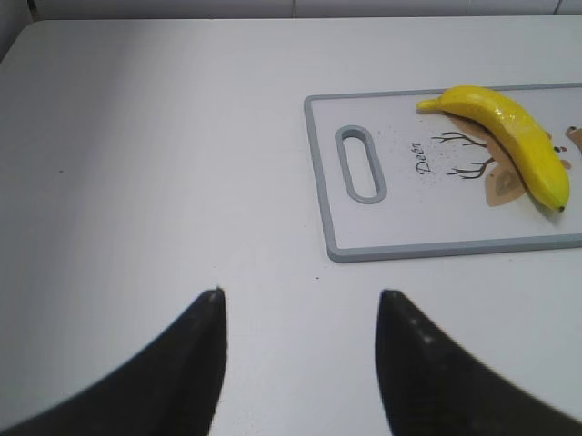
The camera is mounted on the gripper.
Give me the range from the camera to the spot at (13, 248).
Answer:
39.5 cm
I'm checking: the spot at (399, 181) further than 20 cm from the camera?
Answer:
yes
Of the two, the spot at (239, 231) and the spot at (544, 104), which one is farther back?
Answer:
the spot at (544, 104)
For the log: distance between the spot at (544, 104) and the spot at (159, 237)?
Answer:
45.7 cm
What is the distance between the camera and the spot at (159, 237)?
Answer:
40.6 cm
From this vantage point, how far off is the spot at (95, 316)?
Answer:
35.7 cm
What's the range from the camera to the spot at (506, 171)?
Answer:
45.7 cm
